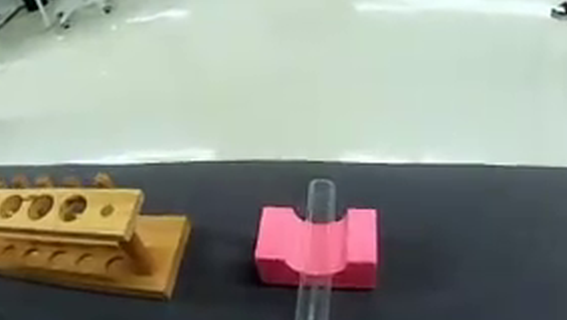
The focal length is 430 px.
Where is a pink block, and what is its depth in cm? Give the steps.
Pixel: (350, 256)
Opposite edges: (256, 246), (376, 249)
Apparent span = sqrt((376 - 256)^2 + (249 - 246)^2) = 120 px
Actual span: about 7.8 cm
Depth = focal length * actual span / apparent span = 430 * 7.8 / 120 = 27.9 cm
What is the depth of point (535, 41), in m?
1.706
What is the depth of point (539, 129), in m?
1.346
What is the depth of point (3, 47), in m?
2.913
